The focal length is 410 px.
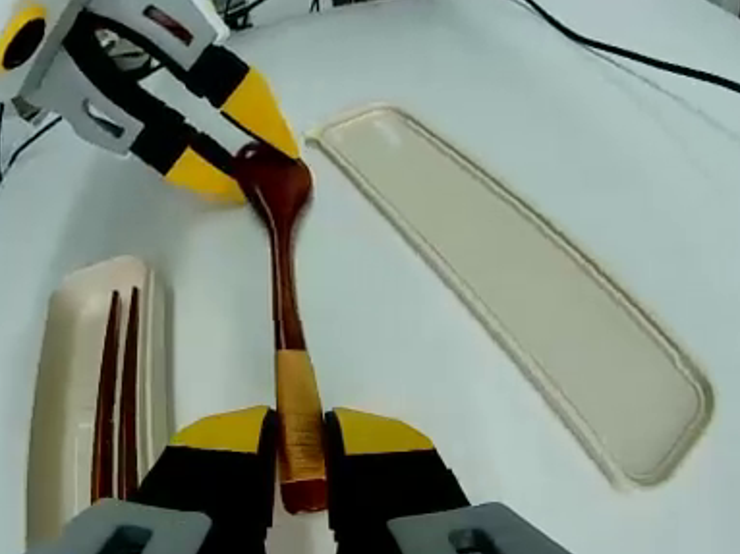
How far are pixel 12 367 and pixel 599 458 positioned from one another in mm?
248

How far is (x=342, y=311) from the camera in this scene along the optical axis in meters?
0.15

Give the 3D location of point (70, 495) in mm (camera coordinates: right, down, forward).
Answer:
(-104, 87, 105)

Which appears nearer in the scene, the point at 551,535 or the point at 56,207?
the point at 551,535

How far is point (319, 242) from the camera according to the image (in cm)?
17.5

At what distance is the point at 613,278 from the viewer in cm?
14.5

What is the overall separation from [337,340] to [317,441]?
3.8cm

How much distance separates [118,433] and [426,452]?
0.11 meters

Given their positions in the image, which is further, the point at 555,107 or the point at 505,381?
the point at 555,107

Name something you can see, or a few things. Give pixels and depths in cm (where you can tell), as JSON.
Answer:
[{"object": "spoon", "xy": [286, 305], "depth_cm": 15.0}, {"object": "tray", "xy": [58, 441], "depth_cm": 11.6}, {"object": "black cable", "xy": [711, 82]}]

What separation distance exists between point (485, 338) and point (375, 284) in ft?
0.15

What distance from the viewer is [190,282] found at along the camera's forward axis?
0.17 metres

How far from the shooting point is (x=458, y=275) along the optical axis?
157 mm

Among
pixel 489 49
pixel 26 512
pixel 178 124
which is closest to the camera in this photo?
pixel 26 512

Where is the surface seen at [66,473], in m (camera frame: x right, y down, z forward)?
(-0.109, 0.081, 0.110)

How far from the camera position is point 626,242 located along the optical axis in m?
0.16

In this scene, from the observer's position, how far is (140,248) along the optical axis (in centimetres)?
18.3

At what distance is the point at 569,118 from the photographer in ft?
0.71
